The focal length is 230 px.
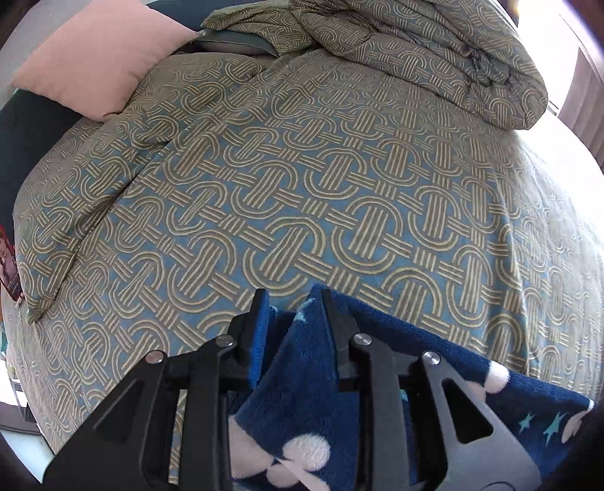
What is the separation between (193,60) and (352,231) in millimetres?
504

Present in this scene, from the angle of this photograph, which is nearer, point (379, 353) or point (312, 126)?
point (379, 353)

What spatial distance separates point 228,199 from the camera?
0.844 feet

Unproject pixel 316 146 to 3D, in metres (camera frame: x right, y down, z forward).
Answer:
(0.032, -0.121, 0.289)

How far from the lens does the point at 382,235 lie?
0.219 meters

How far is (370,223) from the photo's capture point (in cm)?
22.7

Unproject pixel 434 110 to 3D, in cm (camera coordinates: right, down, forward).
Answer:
(26.9, -24.2, 32.9)

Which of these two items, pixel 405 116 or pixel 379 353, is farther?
pixel 405 116

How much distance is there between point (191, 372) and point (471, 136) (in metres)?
0.477

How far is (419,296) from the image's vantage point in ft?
0.609

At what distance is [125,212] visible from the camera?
260 mm

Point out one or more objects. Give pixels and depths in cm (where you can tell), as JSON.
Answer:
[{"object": "blue fleece pants", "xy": [443, 349]}, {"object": "patterned bed", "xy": [302, 189], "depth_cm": 25.5}]

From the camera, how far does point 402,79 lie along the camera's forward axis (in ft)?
1.297

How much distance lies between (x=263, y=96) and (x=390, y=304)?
374 millimetres

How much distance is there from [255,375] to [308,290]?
13.8 cm

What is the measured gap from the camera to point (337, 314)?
9.1 centimetres

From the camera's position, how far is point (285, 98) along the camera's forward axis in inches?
13.82

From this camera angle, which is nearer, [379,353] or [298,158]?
[379,353]
